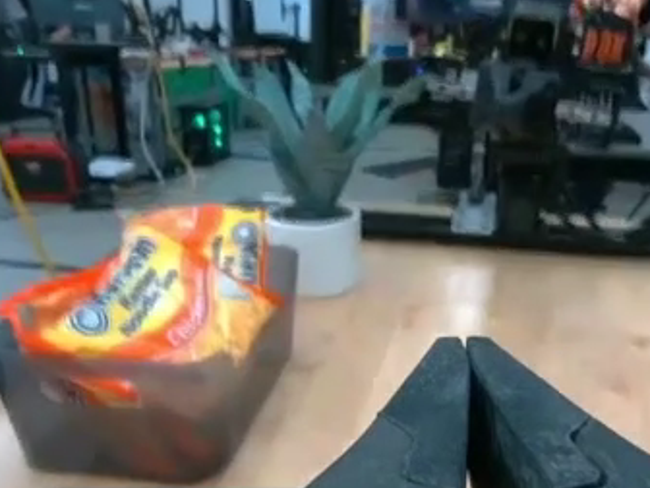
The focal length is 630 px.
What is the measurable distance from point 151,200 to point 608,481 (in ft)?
14.36

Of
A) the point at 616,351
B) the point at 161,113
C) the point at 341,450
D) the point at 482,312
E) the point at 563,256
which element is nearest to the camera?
the point at 341,450

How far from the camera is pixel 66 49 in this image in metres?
4.38

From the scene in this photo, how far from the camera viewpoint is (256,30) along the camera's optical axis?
533.0cm

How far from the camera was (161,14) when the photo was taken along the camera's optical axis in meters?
5.05

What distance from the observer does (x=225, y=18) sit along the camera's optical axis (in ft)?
17.29

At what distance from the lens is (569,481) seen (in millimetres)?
58

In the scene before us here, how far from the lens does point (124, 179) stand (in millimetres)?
4436

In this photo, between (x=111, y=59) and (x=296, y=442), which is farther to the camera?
(x=111, y=59)

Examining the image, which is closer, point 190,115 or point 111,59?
point 111,59

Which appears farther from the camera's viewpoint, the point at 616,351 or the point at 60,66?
the point at 60,66

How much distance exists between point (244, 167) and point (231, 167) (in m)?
0.11

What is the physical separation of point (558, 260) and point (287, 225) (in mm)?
319

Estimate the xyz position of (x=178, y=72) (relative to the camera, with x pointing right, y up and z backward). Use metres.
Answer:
(-1.142, 1.362, -5.245)

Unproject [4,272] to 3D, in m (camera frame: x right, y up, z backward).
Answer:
(-1.500, -0.137, -3.177)

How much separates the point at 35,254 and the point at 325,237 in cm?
314.8

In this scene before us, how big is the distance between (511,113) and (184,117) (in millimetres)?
5074

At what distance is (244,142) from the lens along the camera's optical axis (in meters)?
5.67

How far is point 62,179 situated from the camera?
4245mm

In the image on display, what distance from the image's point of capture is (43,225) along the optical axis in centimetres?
382.7

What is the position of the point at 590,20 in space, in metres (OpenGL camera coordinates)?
(0.249, 0.210, -0.565)

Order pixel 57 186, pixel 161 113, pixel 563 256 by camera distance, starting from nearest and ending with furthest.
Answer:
pixel 563 256, pixel 57 186, pixel 161 113

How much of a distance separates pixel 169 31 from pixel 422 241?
15.852 ft
